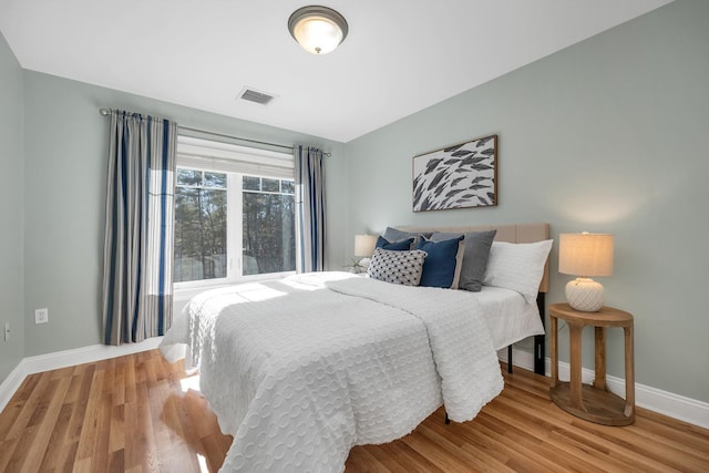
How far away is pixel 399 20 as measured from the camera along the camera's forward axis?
190 cm

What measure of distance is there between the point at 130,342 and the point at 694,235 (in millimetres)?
4259

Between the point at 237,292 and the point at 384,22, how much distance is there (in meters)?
2.03

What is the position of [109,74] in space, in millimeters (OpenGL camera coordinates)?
(-2071, 1365, -2508)

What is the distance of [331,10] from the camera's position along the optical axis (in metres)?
1.79

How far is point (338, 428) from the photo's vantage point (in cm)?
107

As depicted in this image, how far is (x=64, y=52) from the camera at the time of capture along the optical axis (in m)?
2.21

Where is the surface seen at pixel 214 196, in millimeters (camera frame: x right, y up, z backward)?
(-1599, 455, -3389)

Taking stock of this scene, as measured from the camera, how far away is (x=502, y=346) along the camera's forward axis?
1.91 m

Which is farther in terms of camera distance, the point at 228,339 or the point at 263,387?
the point at 228,339

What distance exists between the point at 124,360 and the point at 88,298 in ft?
2.09

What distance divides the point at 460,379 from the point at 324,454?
757 millimetres

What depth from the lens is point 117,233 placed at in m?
2.67

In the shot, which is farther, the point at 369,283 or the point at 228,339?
the point at 369,283

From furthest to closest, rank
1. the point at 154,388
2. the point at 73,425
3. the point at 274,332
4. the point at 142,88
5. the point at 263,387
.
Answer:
the point at 142,88 > the point at 154,388 > the point at 73,425 > the point at 274,332 > the point at 263,387

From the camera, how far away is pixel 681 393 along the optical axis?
1.75 metres

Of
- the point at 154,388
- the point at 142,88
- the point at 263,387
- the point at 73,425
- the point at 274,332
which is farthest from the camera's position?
the point at 142,88

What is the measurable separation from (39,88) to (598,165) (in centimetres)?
435

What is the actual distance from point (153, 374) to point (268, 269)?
167cm

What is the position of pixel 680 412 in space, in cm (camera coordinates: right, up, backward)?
(190, -102, -173)

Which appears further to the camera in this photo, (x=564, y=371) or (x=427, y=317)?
(x=564, y=371)

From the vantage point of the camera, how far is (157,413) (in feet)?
5.92

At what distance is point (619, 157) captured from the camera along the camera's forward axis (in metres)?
1.96
